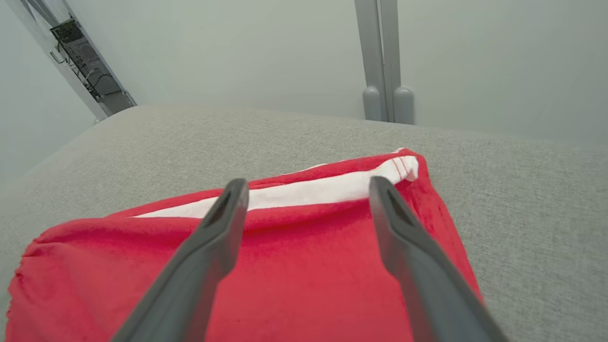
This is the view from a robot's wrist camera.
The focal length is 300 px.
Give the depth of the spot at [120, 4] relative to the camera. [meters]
Looks like 0.854 m.
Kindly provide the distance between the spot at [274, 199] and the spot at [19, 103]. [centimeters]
Roughly 93.7 cm in a straight line.
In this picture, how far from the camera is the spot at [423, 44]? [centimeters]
The spot at [423, 44] sits about 53.8 cm away.
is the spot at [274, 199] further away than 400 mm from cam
Nope.
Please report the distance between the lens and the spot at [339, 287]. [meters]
Depth: 0.186 m.
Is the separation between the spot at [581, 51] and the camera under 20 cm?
Nope.
